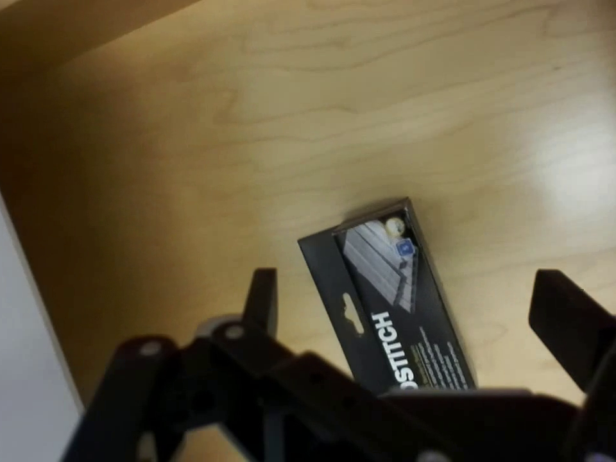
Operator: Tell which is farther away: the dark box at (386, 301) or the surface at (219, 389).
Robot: I'd go with the dark box at (386, 301).
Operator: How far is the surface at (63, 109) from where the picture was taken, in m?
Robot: 0.31 m.
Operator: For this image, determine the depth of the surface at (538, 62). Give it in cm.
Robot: The depth is 23 cm.
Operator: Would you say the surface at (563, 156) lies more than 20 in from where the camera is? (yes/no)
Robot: No
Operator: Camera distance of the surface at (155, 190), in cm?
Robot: Around 30 cm.
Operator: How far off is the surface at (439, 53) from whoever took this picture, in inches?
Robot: About 9 in.
